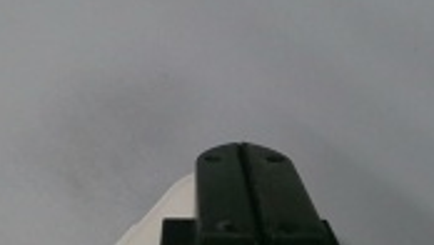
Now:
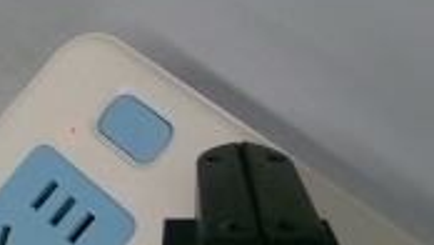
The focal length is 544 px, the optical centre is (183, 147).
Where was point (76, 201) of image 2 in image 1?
out of view
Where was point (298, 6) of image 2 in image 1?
[369, 145]
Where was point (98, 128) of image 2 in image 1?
out of view
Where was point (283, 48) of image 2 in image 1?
[357, 183]
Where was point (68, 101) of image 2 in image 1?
hidden
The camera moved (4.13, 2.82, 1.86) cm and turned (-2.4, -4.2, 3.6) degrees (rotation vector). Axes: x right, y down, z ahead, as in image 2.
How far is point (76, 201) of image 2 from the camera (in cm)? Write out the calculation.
Match in image 1: out of view, so can't triangulate
Estimated depth: about 12.2 cm
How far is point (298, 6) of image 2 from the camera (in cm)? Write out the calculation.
Match in image 1: (369, 145)
Lens distortion: small
With the camera's turn undone = (369, 145) rotated by (2.4, 4.2, -3.6) degrees = (414, 109)
Shift in x = 414 - 298 = 116 px
Pixels from centre = 414 - 183 = 231 px
Depth = (focal length * move right - pixels from centre * move ahead) / shift = (544 * 4.13 - 231 * 1.86) / 116 = (2246.72 - 429.66) / 116 = 1817.06 / 116 = 15.7 cm
